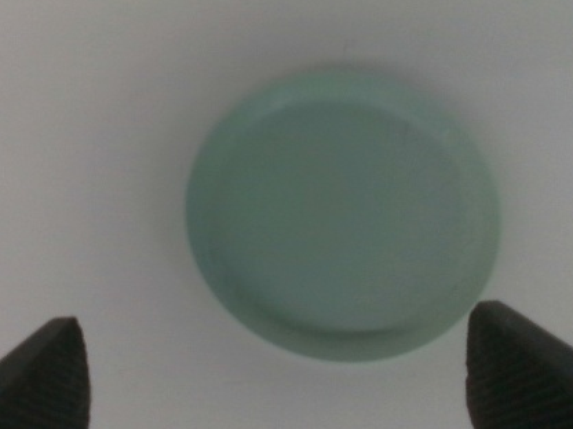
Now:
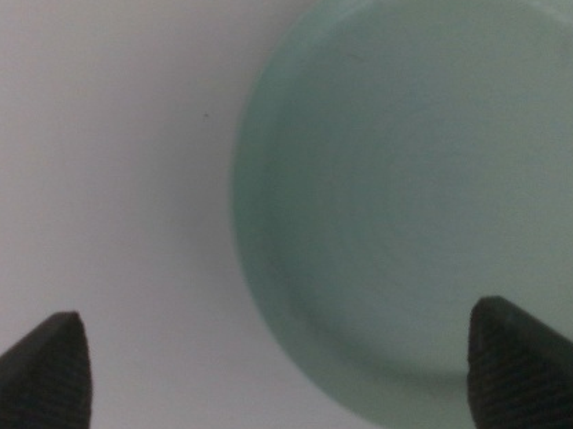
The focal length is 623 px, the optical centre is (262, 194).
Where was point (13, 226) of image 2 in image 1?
[52, 231]
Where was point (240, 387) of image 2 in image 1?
[182, 338]
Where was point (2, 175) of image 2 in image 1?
[50, 202]
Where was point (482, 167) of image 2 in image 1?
[345, 201]
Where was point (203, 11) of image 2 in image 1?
[176, 117]
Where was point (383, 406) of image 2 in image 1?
[280, 356]
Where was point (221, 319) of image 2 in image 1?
[173, 293]
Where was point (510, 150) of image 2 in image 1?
[363, 192]
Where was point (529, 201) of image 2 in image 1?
[377, 223]
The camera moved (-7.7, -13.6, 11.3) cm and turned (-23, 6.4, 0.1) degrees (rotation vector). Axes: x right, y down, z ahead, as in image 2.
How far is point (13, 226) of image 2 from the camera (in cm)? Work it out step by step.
Match in image 1: (52, 231)
Lens distortion: small
Without the rotation = (52, 231) rotated by (23, -6.4, -0.1) degrees = (-46, -32)
Disparity in y = -32 - 226 = -258 px
Pixels from centre = -32 - 194 = -226 px
Depth = (focal length * move down - pixels from centre * move ahead) / disparity = (623 * (-13.6) - (-226) * 11.3) / (-258) = (-8472.8 - (-2553.8)) / (-258) = -5919 / (-258) = 22.9 cm
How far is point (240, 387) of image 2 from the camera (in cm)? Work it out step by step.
Match in image 1: (182, 338)
Lens distortion: small
Without the rotation = (182, 338) rotated by (23, -6.4, -0.1) degrees = (110, 85)
Disparity in y = 85 - 387 = -302 px
Pixels from centre = 85 - 194 = -109 px
Depth = (focal length * move down - pixels from centre * move ahead) / disparity = (623 * (-13.6) - (-109) * 11.3) / (-302) = (-8472.8 - (-1231.7)) / (-302) = -7241.1 / (-302) = 24.0 cm
